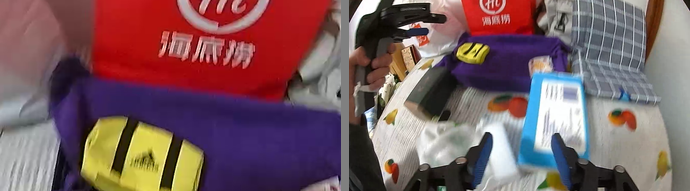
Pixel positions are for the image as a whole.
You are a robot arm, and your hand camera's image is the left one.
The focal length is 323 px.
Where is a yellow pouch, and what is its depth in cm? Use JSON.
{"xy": [142, 167], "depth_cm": 29.1}
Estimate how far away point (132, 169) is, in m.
0.288
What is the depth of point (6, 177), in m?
0.270
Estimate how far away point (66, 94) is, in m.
0.312
